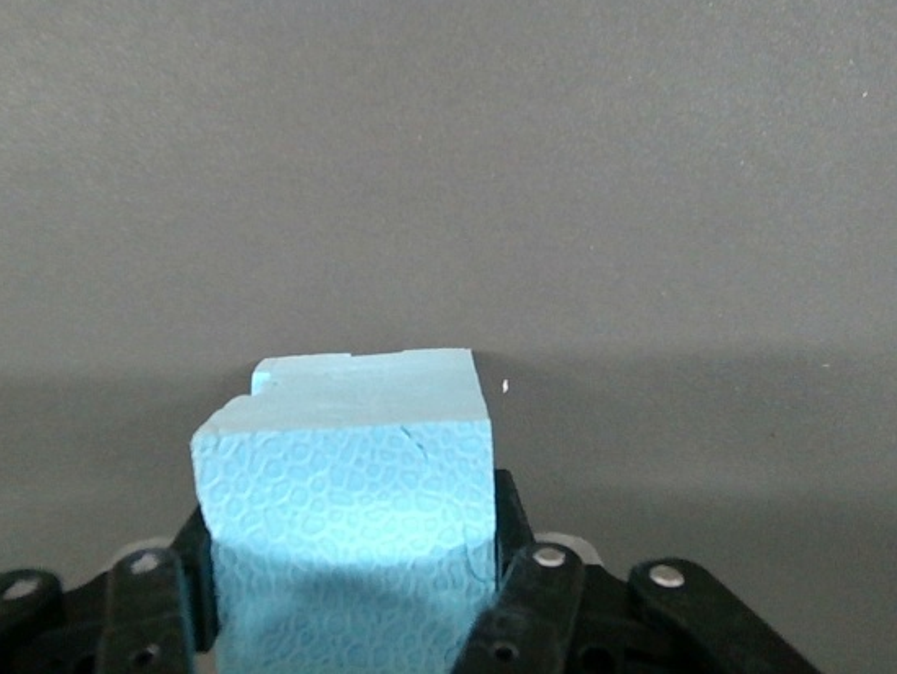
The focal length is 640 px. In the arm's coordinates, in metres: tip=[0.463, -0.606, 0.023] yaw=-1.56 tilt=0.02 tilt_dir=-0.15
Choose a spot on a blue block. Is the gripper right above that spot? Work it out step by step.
Blue block: pixel (345, 519)
Spot straight below the gripper: (367, 528)
Offset right in the picture ≈ -0.002 m
Offset up in the picture ≈ 0.019 m
Picture right, in the arm's axes = (cos(yaw), sin(yaw)) = (cos(-1.56), sin(-1.56)) = (0.011, -1.000)
Picture up, in the arm's axes = (-sin(yaw), cos(yaw)) = (1.000, 0.011)
Move = offset right × picture right + offset up × picture up = -0.002 × (0.011, -1.000) + 0.019 × (1.000, 0.011) = (0.019, 0.002) m
Target = tip + move = (0.463, -0.606) + (0.019, 0.002) = (0.482, -0.604) m
Length of the move = √(0.019² + 0.002²) = 0.019 m
Lined up (within 0.02 m)? 0.019 < 0.02, so yes
